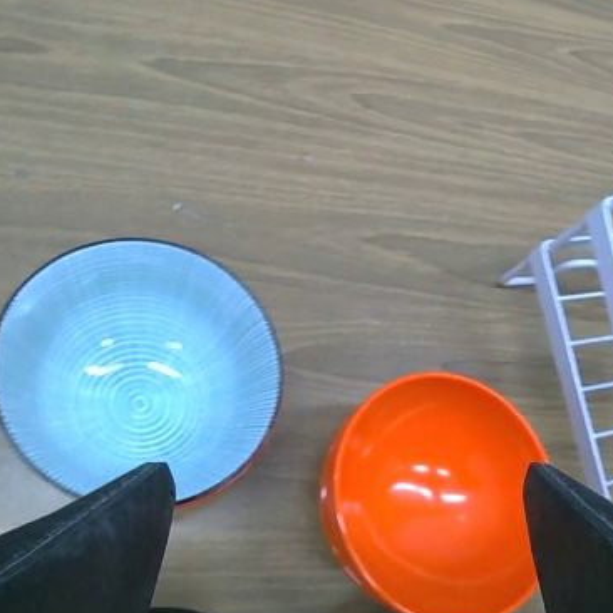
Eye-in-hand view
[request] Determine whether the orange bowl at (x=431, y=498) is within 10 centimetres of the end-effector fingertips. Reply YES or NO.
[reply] NO
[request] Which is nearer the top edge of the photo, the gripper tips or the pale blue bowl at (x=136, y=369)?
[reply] the pale blue bowl at (x=136, y=369)
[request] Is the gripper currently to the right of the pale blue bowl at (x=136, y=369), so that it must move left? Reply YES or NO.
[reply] YES
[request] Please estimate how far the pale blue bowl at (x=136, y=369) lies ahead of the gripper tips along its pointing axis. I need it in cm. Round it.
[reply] 12
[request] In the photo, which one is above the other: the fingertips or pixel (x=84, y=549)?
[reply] the fingertips
